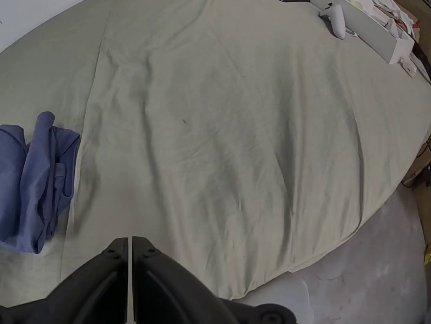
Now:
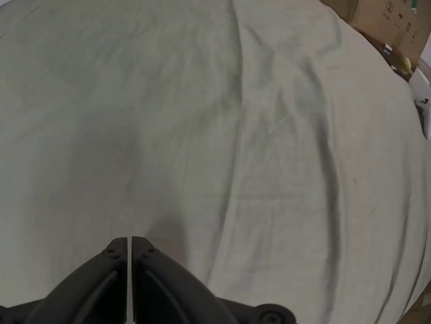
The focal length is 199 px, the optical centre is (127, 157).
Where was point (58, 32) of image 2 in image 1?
[2, 106]
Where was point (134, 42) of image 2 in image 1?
[39, 100]
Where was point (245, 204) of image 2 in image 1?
[85, 169]
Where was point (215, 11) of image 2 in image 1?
[90, 51]
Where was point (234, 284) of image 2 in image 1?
[83, 212]
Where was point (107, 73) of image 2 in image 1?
[25, 127]
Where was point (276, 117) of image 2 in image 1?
[108, 112]
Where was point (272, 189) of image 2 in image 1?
[101, 155]
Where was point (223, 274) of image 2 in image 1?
[76, 208]
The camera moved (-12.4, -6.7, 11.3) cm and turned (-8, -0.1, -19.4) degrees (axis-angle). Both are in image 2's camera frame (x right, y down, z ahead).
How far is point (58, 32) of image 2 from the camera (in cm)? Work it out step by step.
Match in image 1: (2, 106)
Lens distortion: too large to triangulate
Estimated depth ≈ 28.1 cm
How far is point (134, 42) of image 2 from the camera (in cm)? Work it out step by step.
Match in image 1: (39, 100)
Lens distortion: too large to triangulate
Estimated depth ≈ 21.8 cm
